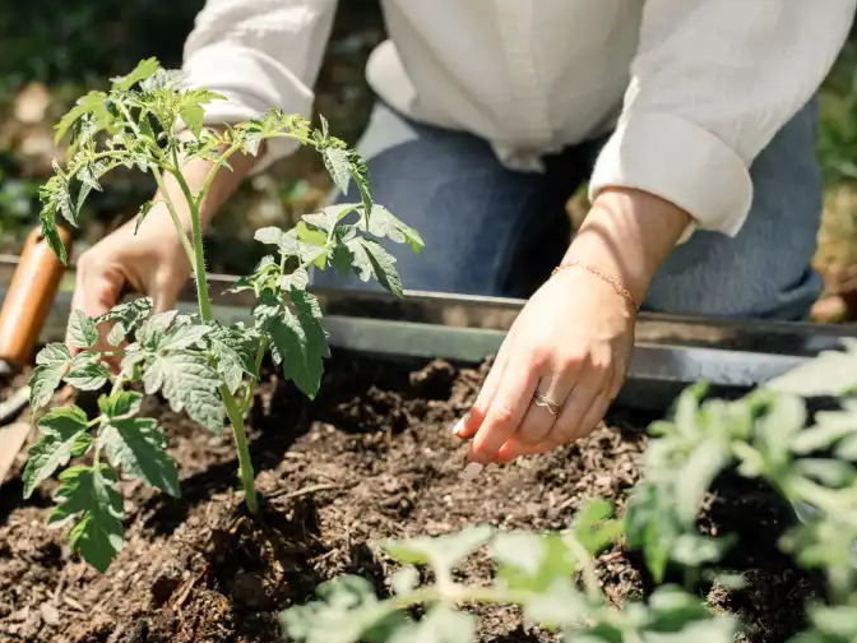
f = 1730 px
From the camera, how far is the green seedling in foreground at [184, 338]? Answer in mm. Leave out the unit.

990

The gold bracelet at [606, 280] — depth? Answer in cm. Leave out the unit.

112.4

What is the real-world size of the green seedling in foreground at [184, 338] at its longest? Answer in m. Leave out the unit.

0.286

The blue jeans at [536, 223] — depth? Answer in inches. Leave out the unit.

58.9

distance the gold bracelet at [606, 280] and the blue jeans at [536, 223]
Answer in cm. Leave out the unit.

37.7

